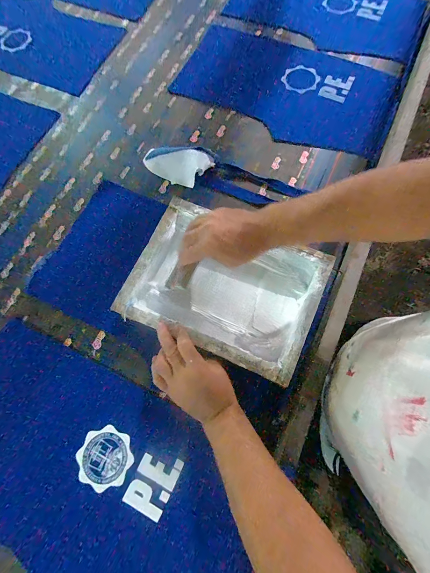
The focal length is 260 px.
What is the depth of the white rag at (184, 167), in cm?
57.1
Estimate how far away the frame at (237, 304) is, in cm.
48.0
